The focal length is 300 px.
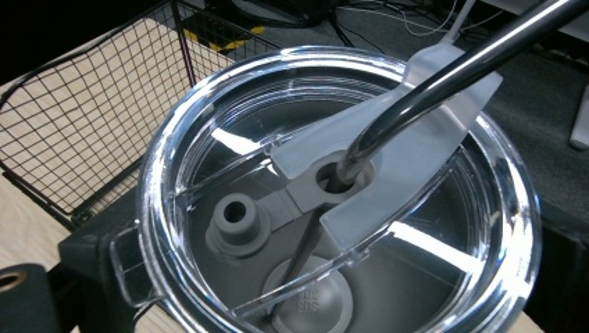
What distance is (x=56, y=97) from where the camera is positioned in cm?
41.7

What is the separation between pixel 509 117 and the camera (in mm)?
1397

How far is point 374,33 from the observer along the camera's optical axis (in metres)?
1.643

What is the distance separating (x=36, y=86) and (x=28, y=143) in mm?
106

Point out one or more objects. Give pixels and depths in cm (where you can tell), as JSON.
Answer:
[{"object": "metal straw", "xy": [446, 77]}, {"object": "basket", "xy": [85, 117], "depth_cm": 40.3}]

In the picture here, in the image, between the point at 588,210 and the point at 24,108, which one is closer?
the point at 24,108

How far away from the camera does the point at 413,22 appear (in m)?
1.731

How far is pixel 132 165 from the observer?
36.7cm

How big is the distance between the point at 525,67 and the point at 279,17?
137.1cm

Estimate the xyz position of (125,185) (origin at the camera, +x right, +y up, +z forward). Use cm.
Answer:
(-19.6, -2.2, 35.1)

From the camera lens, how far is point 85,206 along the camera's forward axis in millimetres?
331

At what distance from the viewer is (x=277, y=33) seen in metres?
1.572

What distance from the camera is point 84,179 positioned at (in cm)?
35.3

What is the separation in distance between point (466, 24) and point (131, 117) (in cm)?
193.6

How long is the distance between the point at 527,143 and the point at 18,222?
165.5 centimetres

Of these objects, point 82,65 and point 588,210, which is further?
point 588,210

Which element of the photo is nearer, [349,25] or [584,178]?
[584,178]

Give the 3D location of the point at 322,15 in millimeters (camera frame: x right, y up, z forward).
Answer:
(159, 825, 1650)
